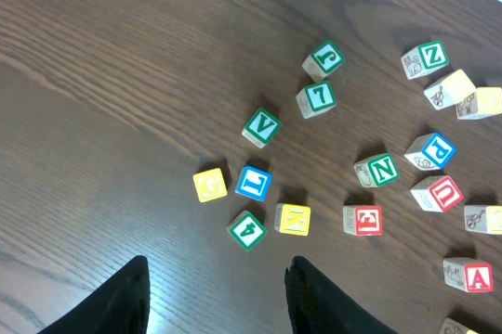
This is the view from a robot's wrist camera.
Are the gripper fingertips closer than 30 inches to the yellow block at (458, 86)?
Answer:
yes
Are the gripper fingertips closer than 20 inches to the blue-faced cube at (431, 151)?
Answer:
yes
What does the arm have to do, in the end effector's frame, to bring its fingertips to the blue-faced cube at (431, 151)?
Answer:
right 9.3 inches, then down 2.2 inches, then forward 9.1 inches
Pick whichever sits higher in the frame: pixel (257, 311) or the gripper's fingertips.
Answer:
the gripper's fingertips
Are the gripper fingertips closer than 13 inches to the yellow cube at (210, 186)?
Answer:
yes
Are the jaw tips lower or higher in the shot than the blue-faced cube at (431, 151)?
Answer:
lower
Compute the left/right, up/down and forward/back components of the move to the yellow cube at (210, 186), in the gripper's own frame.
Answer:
left 0.2 inches, then down 3.4 inches, then forward 8.1 inches
